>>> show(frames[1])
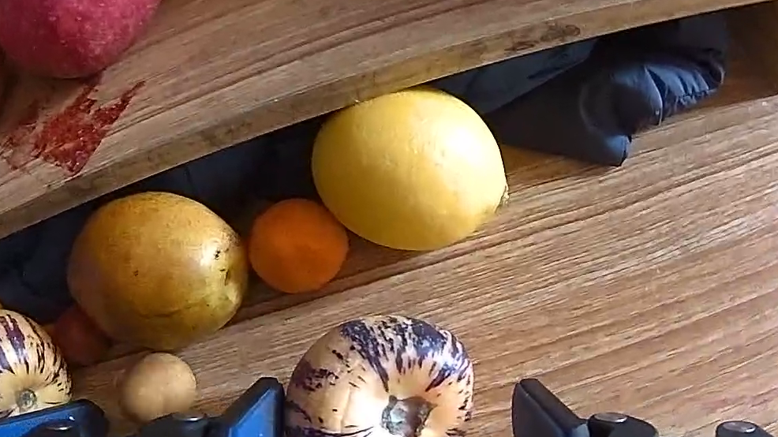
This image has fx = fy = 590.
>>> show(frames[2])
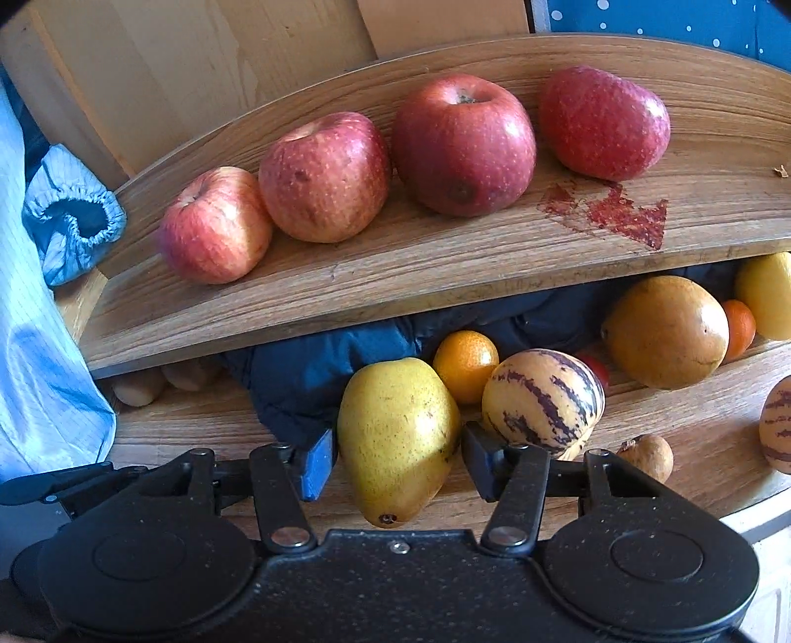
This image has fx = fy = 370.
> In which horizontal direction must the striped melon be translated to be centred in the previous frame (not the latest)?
right
